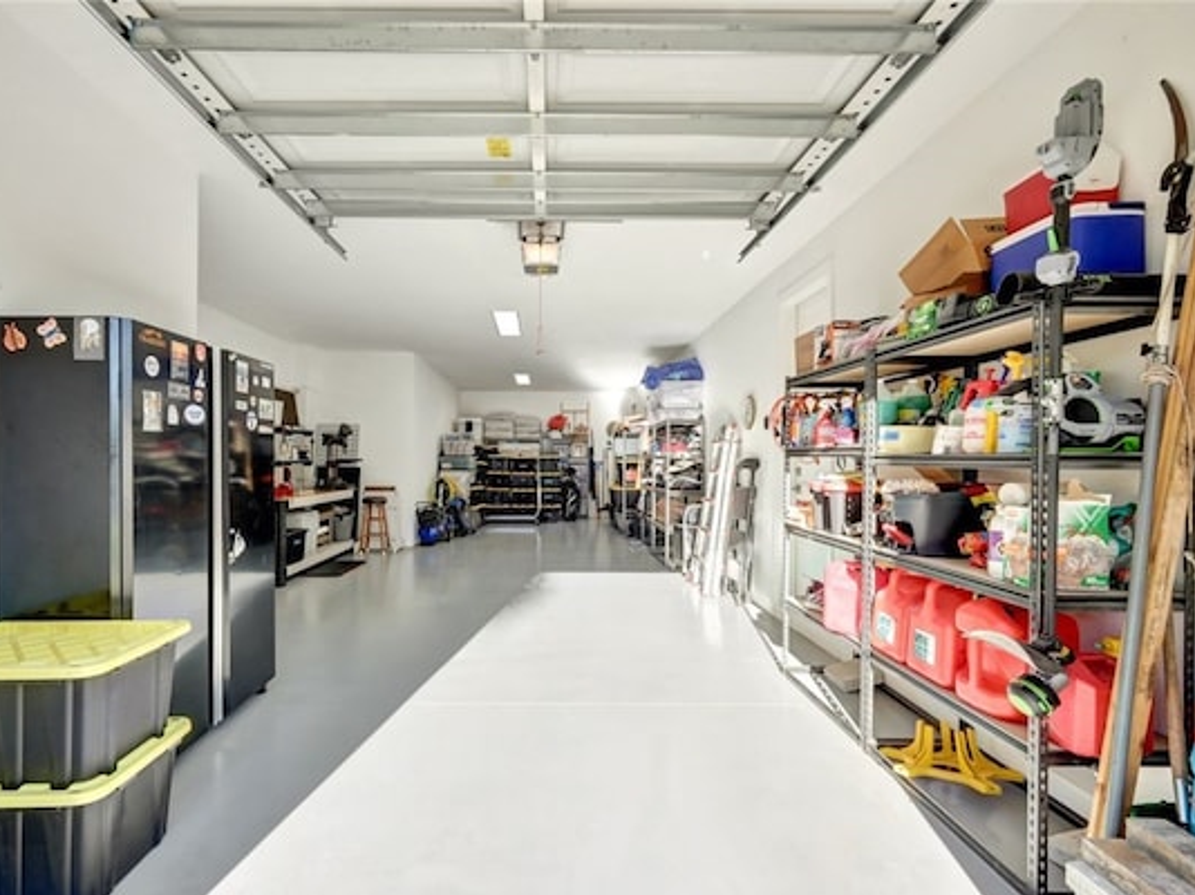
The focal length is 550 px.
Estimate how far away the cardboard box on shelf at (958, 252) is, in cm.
190.7
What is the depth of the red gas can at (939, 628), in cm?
193.4
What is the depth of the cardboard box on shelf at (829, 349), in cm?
272.9
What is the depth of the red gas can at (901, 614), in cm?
215.4
